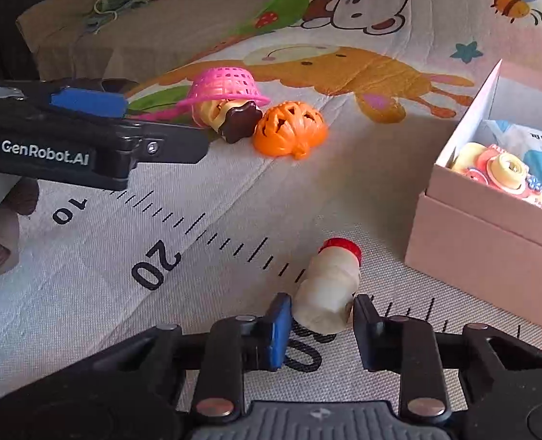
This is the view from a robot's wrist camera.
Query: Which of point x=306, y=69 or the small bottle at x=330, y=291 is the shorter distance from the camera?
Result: the small bottle at x=330, y=291
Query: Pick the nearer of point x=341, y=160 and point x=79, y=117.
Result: point x=79, y=117
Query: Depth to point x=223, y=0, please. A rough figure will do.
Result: 121 cm
